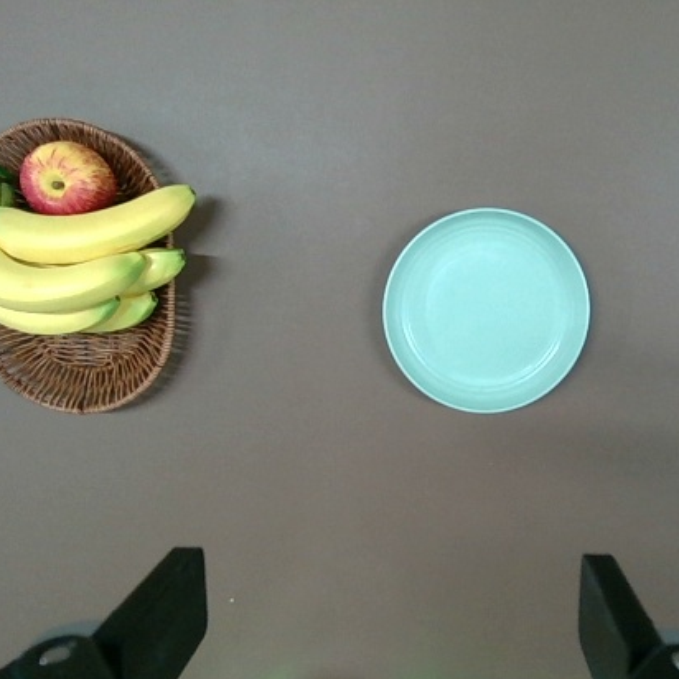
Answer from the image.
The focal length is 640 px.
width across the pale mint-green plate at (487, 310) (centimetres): 20.1
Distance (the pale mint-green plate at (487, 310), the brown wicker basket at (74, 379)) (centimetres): 42.4
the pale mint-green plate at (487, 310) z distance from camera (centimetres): 63.7
